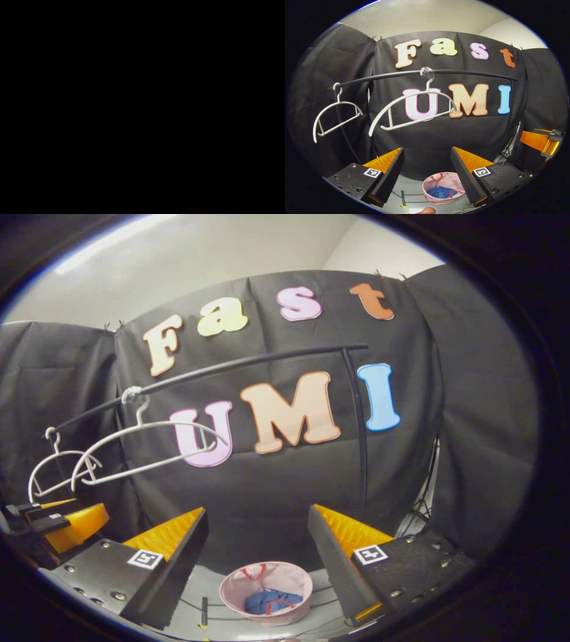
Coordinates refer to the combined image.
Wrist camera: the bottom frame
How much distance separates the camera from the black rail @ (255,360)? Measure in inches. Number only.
14.2

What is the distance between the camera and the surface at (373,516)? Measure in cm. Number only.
77.0

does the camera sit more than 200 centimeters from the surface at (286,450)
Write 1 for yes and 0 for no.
0

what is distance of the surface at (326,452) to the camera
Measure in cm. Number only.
75.3

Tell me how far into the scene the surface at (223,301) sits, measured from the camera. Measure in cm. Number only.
70.5

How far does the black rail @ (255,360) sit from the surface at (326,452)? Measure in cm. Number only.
52.6

